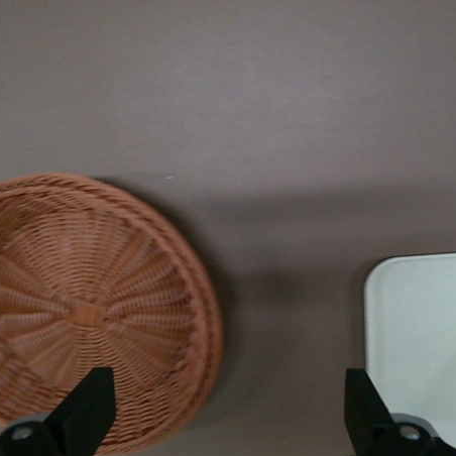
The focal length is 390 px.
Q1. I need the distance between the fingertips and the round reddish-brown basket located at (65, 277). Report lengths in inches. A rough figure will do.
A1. 12 inches.

